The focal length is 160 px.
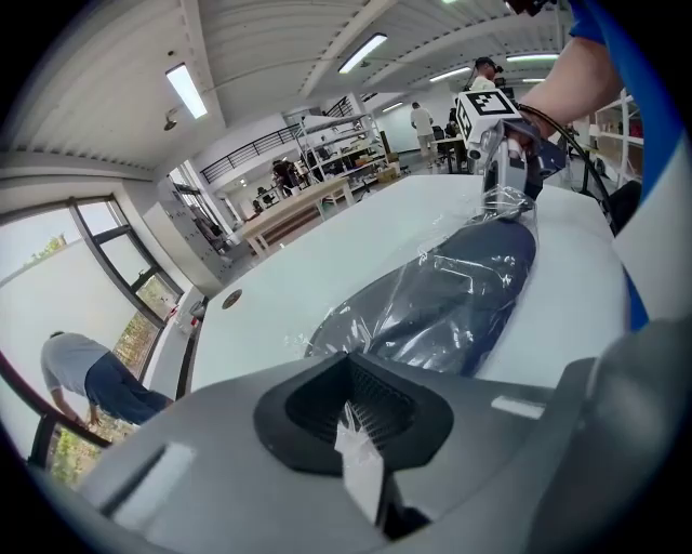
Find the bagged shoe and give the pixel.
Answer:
(454, 302)

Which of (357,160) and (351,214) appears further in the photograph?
(357,160)

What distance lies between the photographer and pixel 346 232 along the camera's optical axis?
0.358 m

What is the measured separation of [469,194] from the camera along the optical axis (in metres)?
0.301

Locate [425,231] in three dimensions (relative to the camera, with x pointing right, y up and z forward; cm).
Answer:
(13.9, 7.4, 25.6)

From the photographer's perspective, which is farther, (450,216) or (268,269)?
(268,269)

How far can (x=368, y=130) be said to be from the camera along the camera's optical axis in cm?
338.7

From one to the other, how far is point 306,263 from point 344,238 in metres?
0.095

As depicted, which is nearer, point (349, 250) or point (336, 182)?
point (349, 250)

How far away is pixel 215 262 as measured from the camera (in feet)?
9.215

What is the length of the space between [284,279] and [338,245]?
12.5cm

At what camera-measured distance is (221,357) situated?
19.7 centimetres

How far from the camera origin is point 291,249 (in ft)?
1.309

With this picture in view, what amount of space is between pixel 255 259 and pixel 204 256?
982 millimetres

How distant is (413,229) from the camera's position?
27.1 centimetres

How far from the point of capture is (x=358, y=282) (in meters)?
0.220

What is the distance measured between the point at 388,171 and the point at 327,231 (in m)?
4.414

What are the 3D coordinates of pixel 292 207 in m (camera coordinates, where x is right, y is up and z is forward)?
(-0.416, 0.547, 1.241)
